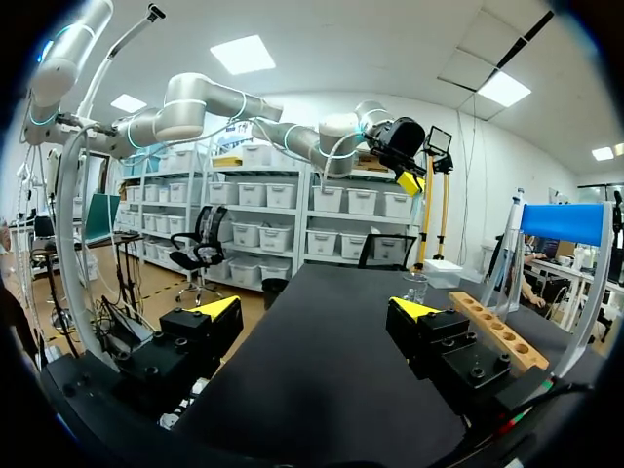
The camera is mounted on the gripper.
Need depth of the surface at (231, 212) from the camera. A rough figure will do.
Looks like 2.5 m.

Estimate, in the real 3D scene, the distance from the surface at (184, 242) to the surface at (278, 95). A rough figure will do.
I get 2.3 m.

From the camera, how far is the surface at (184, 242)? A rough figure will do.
Its depth is about 2.2 m.

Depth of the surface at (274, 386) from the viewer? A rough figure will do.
Roughly 0.2 m.

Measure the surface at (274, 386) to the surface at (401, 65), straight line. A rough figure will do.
About 2.6 m, straight-line.

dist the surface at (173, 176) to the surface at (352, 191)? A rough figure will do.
Looks like 2.6 m.

